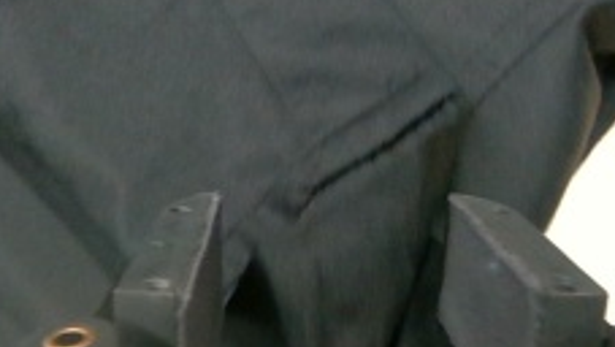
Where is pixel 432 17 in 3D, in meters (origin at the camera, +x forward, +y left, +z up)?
(0.161, -0.033, 0.042)

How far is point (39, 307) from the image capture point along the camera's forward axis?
127 millimetres

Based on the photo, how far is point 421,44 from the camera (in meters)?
0.15

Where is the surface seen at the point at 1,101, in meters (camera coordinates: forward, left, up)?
(0.165, 0.088, 0.020)

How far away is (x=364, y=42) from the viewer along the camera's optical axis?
15.8cm

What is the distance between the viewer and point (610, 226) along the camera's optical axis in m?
0.13

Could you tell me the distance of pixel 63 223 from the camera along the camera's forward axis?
0.475 feet

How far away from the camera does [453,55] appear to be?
0.493 feet

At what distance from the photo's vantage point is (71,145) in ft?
0.50

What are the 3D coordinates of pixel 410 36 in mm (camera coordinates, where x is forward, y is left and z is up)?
(156, -27, 35)

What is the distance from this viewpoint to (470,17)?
15.7 centimetres

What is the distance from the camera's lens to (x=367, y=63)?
0.503 feet

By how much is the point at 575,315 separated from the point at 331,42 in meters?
0.11
